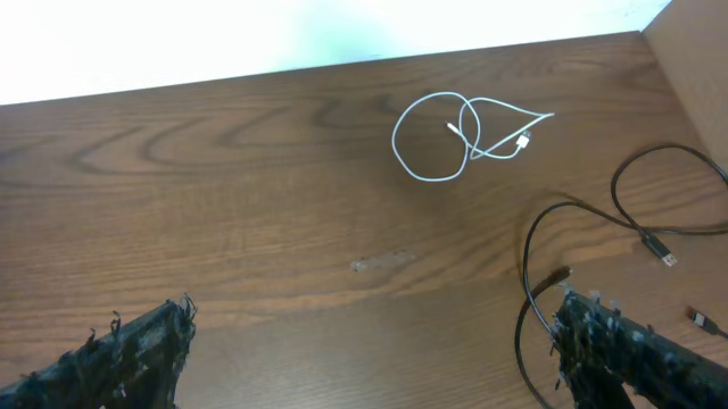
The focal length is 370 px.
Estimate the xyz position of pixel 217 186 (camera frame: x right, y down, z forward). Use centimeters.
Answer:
(-18.9, -2.1, 48.7)

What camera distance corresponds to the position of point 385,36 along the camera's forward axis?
1.727 ft

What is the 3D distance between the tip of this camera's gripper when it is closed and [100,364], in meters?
0.055

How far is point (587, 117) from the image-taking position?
0.549m

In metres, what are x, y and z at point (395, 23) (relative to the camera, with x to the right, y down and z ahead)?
(0.048, -0.248, 0.507)

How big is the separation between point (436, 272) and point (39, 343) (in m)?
0.466

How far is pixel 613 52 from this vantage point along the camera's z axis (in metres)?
0.594

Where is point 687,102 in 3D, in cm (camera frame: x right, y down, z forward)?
(49.9, -15.3, 55.8)

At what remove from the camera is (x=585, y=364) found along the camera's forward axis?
8.5 cm

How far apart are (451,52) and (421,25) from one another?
0.272 ft

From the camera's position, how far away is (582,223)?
48.9cm

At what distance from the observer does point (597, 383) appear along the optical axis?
8.2 cm

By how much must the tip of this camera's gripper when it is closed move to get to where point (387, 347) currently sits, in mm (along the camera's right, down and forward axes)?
(31, 133, 333)

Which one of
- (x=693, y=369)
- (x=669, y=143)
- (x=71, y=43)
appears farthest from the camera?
(x=669, y=143)

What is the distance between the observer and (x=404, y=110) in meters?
0.539

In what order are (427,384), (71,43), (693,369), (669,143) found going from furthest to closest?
(669,143)
(71,43)
(427,384)
(693,369)

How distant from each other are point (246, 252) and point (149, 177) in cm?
17.0

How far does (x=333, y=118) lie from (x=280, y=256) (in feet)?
0.687

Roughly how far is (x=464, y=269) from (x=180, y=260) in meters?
0.352

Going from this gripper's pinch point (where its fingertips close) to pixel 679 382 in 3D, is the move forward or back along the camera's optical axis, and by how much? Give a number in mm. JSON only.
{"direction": "back", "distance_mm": 32}

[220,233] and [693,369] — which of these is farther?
[220,233]

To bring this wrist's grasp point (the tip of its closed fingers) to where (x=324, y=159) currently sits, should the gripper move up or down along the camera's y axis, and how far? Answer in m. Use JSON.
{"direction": "up", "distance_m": 0.094}

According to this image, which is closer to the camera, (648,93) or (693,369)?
(693,369)

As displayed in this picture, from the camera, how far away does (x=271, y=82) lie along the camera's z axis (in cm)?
54.8

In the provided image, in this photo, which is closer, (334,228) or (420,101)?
(334,228)

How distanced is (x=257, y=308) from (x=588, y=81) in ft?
1.930

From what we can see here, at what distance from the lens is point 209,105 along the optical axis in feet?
1.741
